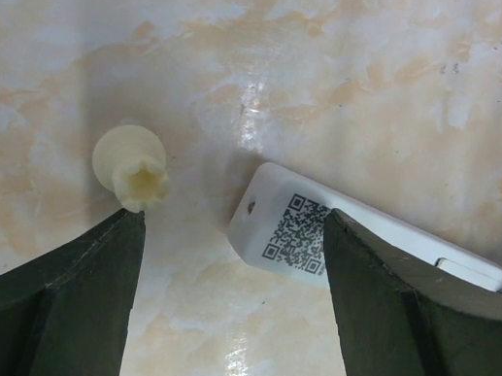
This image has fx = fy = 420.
In the photo, the QR code is found to the right of the gripper.
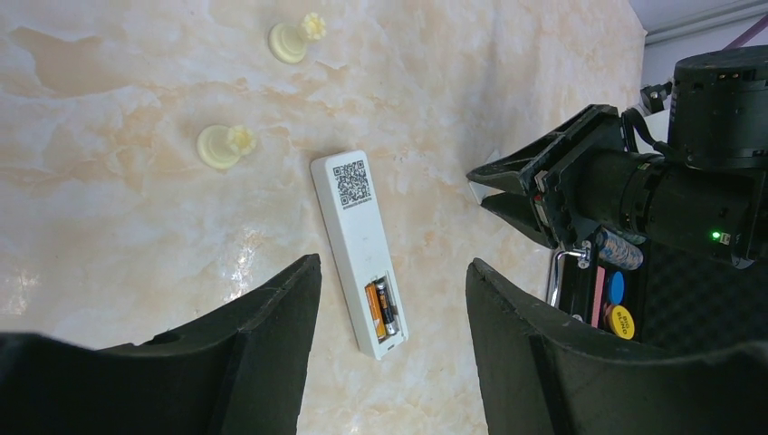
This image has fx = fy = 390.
In the photo, the battery @ column 369, row 287 is found to the left of the gripper.
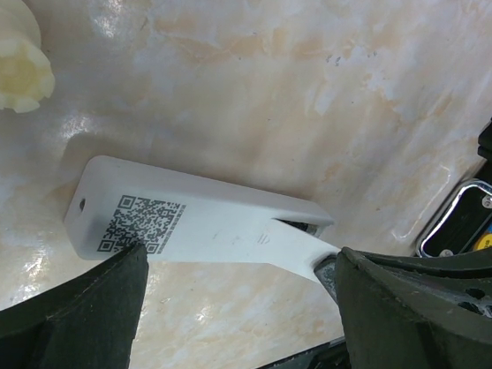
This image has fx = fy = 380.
In the photo, the QR code is found to the left of the gripper.
